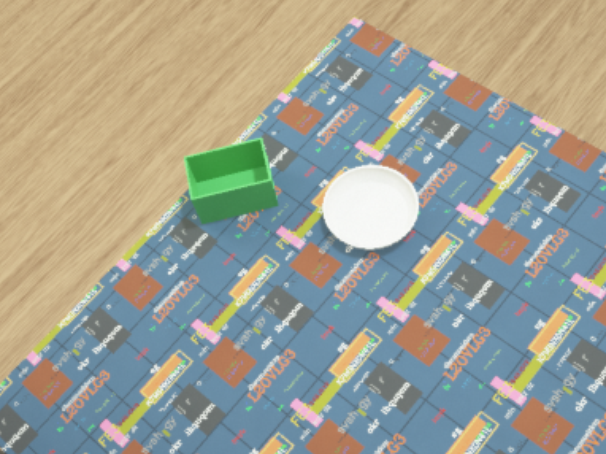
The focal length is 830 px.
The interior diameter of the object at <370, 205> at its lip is 11 cm.
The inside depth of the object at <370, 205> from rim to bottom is 2 cm.
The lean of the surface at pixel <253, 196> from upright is 0°.
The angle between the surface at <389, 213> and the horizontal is 0°.
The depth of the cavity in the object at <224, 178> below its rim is 6 cm.
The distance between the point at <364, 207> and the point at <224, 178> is 18 cm.
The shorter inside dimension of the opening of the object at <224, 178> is 6 cm.
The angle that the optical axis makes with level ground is 61°.
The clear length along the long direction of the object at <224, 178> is 9 cm.
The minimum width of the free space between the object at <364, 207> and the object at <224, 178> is 6 cm.
